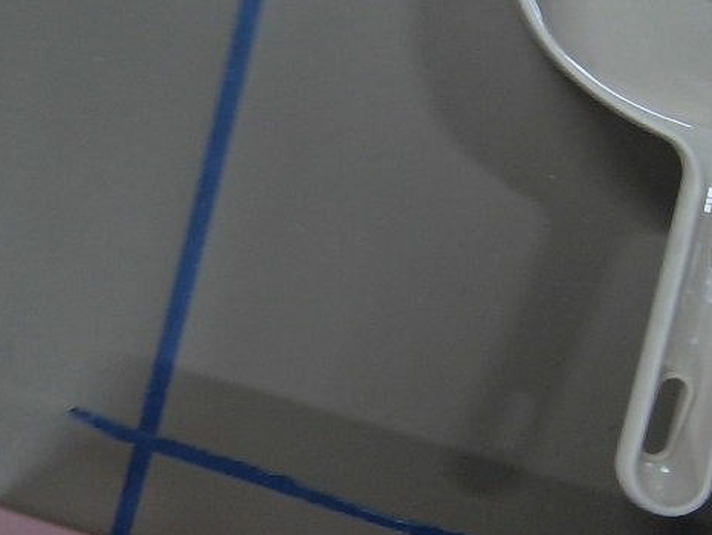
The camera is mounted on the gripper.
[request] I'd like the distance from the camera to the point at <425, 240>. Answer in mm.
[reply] About 327 mm.
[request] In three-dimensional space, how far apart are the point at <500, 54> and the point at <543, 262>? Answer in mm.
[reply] About 95 mm.
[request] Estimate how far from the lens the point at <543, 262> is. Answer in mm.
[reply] About 324 mm.
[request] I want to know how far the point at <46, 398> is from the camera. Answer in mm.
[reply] About 353 mm.
